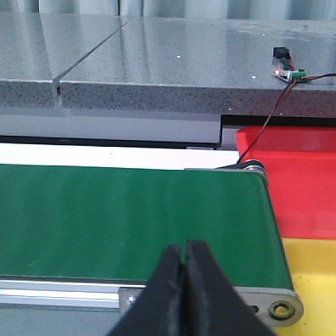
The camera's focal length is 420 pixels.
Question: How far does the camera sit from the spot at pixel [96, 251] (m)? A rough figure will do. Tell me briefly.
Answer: Roughly 0.29 metres.

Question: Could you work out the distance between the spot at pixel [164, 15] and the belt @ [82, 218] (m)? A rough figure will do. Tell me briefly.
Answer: 0.96 metres or so.

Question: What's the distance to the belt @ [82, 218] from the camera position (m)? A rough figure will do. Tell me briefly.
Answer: The camera is 0.33 metres from the belt @ [82, 218].

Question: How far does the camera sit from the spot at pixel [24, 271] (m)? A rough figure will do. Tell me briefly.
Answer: 0.28 metres or so.

